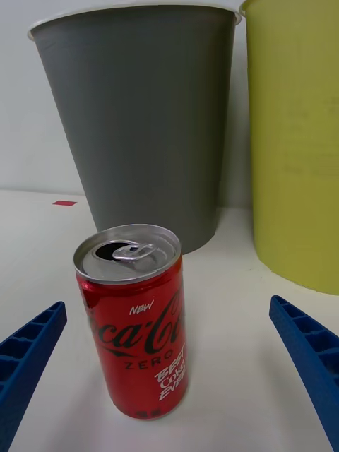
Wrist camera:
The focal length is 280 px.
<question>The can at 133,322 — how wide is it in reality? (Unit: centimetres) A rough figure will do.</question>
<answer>5 centimetres</answer>
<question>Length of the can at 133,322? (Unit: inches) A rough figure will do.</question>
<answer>4 inches</answer>
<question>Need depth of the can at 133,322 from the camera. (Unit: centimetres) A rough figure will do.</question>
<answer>12 centimetres</answer>
